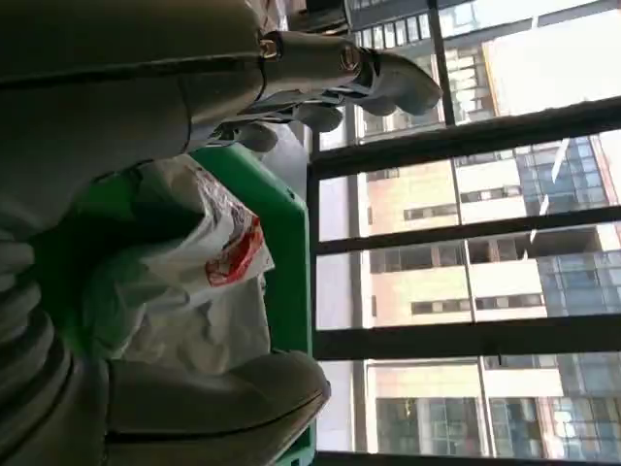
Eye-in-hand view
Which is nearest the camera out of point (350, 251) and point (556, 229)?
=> Point (556, 229)
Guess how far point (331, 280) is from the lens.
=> 1.42 m
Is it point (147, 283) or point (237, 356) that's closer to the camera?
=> Point (147, 283)
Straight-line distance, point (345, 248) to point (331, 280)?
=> 0.12 m
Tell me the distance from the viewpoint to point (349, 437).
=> 1.22 m
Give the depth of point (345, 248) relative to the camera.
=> 1.42 m
